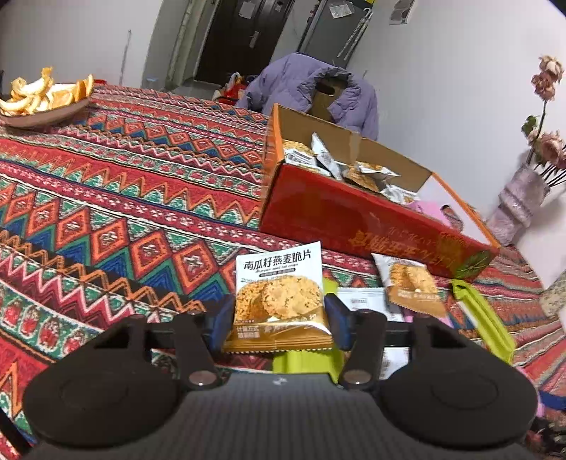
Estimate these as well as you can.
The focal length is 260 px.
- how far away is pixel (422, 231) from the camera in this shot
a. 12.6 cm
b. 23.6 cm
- b. 23.6 cm
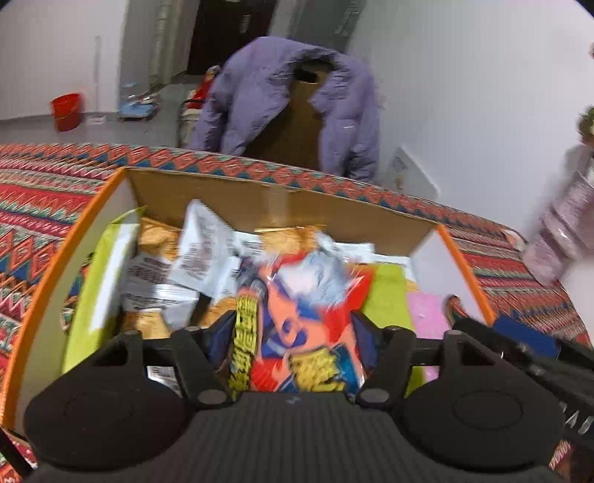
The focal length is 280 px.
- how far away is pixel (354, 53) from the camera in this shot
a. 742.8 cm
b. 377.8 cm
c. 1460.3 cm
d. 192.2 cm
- d. 192.2 cm
